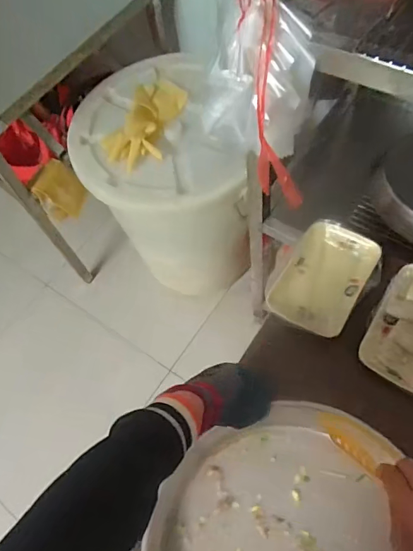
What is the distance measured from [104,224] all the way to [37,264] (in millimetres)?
808

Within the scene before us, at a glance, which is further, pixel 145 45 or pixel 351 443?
pixel 145 45

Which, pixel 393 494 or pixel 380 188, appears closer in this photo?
pixel 393 494

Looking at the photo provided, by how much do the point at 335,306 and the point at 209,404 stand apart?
301 millimetres

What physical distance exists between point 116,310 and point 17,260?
891 mm

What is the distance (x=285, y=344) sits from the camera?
2.037 feet

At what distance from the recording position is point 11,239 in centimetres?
204.1

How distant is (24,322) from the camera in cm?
157.3

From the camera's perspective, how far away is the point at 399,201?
33.74 inches

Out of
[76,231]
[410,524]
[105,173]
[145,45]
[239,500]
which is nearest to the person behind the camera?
[410,524]

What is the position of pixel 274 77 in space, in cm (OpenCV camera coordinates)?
(8.4, -24.5, 51.5)

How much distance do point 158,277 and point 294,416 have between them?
84.5cm

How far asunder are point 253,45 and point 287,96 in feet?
0.239

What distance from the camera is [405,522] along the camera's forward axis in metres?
0.385

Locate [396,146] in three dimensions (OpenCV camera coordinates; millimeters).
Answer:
(388, -262, 850)

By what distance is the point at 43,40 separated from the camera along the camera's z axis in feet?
4.268

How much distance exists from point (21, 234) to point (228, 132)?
171.4 cm

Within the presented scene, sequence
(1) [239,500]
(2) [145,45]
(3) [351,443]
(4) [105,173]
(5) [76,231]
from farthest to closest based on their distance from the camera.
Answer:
(5) [76,231], (2) [145,45], (4) [105,173], (1) [239,500], (3) [351,443]

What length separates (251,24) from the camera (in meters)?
0.499

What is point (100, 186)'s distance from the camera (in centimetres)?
102.4

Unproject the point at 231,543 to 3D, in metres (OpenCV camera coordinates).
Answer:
(0.031, 0.334, 0.518)

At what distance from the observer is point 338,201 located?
0.916 meters

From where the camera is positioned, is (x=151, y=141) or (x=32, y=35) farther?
(x=32, y=35)
